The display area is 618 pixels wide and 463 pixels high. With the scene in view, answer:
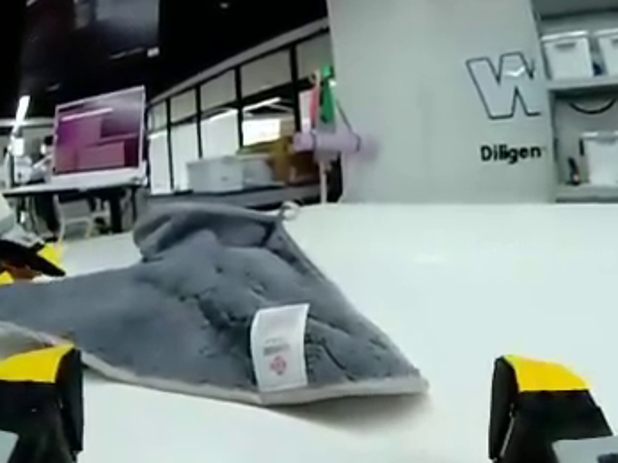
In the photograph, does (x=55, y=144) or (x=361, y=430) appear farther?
(x=55, y=144)

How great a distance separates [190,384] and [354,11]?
3228 millimetres

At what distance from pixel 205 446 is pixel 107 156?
37.99 inches

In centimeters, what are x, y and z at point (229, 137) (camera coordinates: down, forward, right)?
(-130.5, 504.2, -109.6)

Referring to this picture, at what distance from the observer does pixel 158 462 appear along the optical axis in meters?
0.13

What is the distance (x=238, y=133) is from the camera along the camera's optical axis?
4.94 metres

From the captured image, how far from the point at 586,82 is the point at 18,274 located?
223.6cm

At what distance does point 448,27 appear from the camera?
7.966ft

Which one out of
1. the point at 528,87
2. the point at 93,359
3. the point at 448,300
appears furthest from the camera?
the point at 528,87

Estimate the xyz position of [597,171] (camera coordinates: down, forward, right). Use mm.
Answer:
(-275, 1612, 1609)

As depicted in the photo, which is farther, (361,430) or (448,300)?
(448,300)

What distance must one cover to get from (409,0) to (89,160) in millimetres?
2685

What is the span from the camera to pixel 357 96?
2.88m

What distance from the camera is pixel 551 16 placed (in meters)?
1.83

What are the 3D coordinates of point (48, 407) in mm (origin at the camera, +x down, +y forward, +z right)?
(46, 69, -62)

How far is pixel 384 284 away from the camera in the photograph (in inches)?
14.93

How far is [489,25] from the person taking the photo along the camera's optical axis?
7.336 feet

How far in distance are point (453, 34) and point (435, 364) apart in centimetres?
288.8

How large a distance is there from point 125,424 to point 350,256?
1.285 ft

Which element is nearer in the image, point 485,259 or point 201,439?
point 201,439

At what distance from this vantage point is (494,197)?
2503 millimetres

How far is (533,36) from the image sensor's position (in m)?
1.54

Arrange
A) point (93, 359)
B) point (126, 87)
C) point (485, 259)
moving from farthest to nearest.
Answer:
point (126, 87), point (485, 259), point (93, 359)
